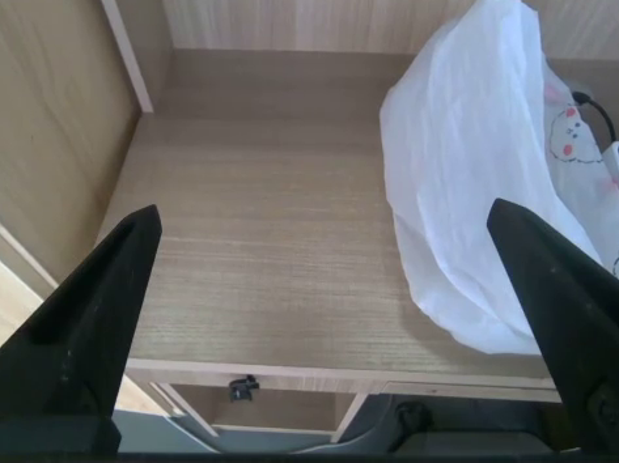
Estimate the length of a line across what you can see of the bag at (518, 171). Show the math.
Actual size ~ 21.4 cm
Opposite edges: (394, 218), (594, 143)
Apparent size = sqrt((594 - 394)**2 + (218 - 143)**2) = 214 px
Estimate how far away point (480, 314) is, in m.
0.35
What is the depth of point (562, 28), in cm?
57.7
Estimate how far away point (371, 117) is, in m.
0.55
